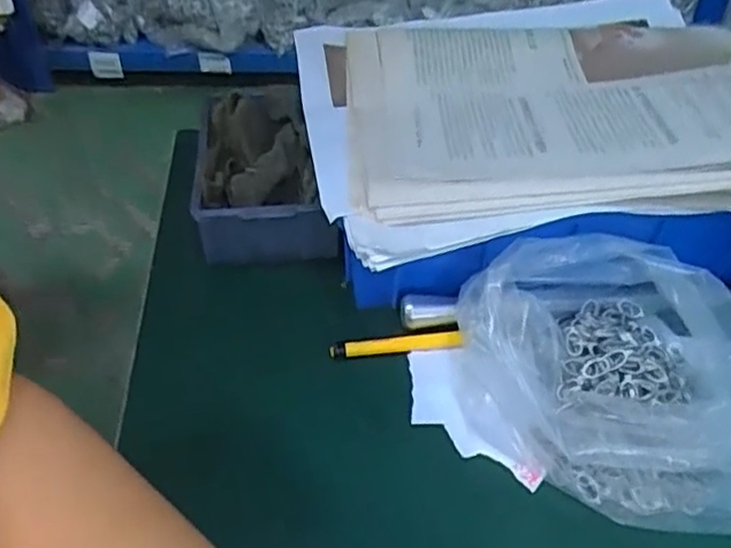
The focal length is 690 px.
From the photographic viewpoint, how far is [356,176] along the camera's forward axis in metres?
0.382

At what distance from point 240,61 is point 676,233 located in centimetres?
201.3

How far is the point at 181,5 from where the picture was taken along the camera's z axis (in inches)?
89.23

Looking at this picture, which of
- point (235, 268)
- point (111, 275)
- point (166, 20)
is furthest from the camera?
point (166, 20)

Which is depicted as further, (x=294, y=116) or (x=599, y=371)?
(x=294, y=116)

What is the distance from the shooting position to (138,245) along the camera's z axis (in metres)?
1.563

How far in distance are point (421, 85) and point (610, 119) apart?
116 millimetres

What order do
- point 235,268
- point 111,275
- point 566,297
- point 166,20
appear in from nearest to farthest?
point 566,297, point 235,268, point 111,275, point 166,20

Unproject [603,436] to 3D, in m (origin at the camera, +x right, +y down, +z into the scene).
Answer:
(0.126, 0.086, 0.359)

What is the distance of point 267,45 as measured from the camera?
2.147 metres

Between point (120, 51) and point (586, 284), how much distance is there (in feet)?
7.607

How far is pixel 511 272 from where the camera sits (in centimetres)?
39.0

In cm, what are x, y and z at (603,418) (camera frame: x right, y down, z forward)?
(12.6, 7.7, 36.1)

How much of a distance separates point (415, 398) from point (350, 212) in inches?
4.61

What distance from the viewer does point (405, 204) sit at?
364 millimetres

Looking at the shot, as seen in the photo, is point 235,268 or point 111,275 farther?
point 111,275

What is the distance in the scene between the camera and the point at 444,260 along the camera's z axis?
430 millimetres

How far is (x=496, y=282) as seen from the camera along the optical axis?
0.373 meters

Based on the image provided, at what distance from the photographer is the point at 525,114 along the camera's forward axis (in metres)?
0.412

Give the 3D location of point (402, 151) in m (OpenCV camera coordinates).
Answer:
(0.021, -0.069, 0.386)

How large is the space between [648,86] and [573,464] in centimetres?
23.9

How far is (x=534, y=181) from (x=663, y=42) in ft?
0.649

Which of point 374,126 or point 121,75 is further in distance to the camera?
point 121,75
